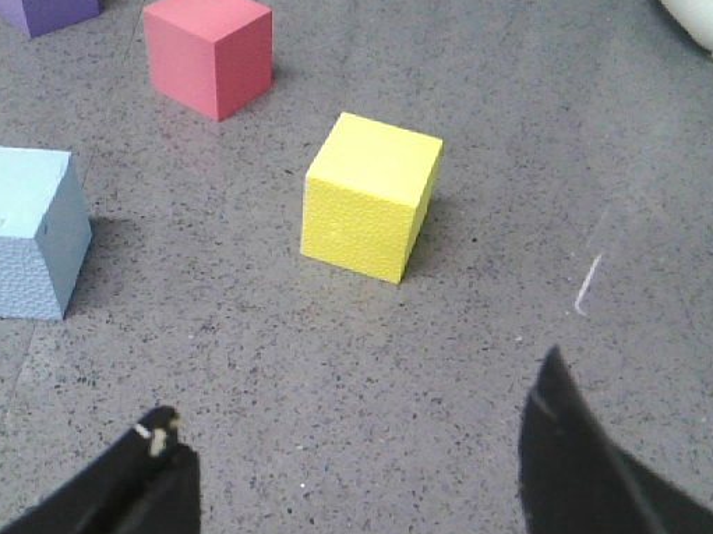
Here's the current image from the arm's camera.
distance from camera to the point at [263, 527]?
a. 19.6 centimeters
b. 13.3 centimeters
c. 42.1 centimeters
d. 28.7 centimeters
d. 28.7 centimeters
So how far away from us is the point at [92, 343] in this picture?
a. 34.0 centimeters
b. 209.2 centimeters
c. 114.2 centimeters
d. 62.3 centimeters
a. 34.0 centimeters
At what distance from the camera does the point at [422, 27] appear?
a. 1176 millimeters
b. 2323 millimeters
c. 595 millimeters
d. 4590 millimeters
c. 595 millimeters
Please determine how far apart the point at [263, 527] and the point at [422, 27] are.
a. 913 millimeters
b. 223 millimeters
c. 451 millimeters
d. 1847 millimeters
c. 451 millimeters
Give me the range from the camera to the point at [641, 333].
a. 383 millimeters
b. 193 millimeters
a. 383 millimeters
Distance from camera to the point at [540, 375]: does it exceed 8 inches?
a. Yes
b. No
b. No
